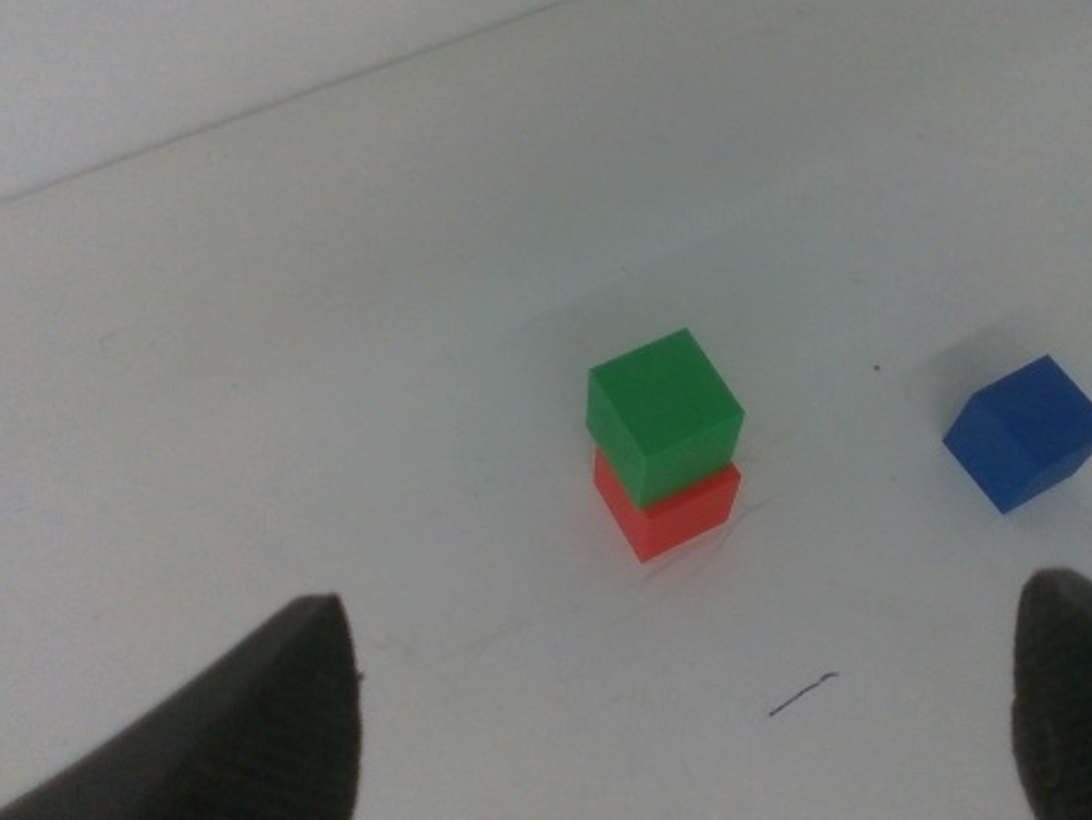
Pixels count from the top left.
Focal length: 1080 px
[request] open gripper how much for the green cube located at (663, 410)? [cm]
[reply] 6.3 cm, roughly.
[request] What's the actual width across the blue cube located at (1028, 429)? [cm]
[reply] 6.7 cm, roughly.
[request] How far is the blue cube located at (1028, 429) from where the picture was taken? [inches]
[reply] 20.5 in, roughly.
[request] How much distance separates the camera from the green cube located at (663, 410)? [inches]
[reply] Depth: 17.6 in.
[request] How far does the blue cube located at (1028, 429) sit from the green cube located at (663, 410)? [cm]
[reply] Around 19.0 cm, point to point.
